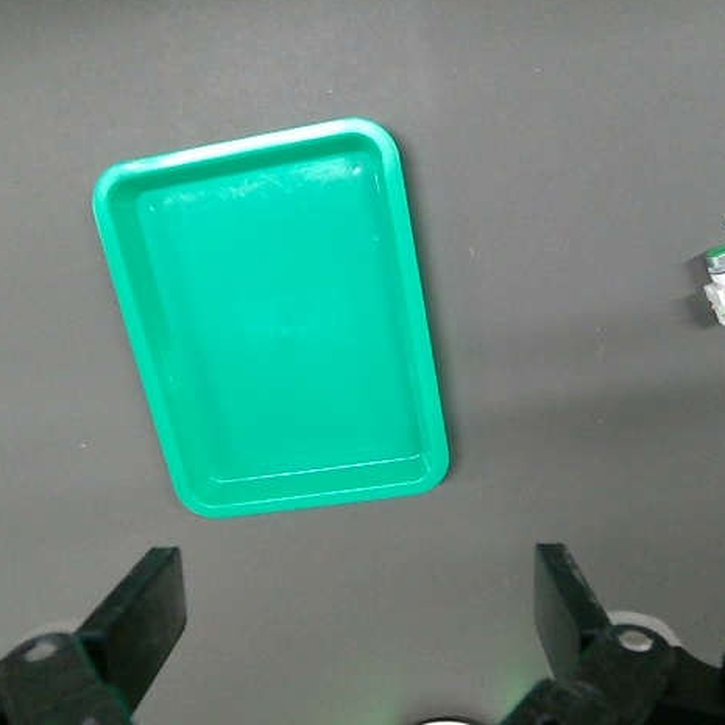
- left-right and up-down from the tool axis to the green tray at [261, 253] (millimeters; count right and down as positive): [-113, -121]
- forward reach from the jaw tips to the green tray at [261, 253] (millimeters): 385
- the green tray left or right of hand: left
